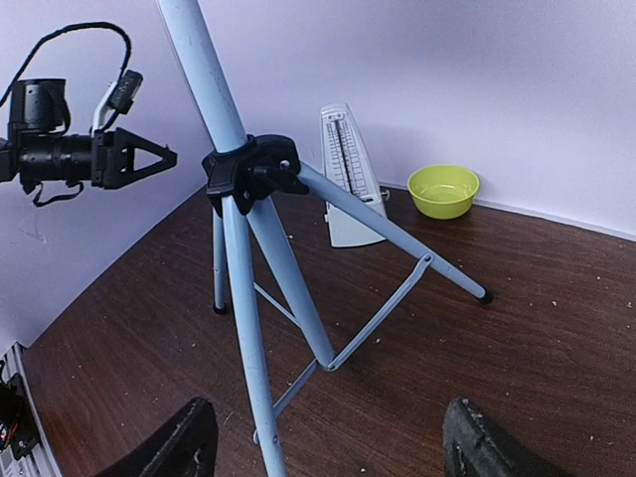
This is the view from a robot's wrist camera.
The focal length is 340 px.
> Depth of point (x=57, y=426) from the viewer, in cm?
Estimated at 34.5 cm.
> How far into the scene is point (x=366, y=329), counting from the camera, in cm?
Roughly 30.2 cm from the viewpoint.
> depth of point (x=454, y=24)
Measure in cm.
Close to 38.7 cm.
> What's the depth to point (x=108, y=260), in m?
Its depth is about 0.677 m.
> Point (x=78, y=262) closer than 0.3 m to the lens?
no
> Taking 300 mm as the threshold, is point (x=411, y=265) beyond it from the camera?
yes
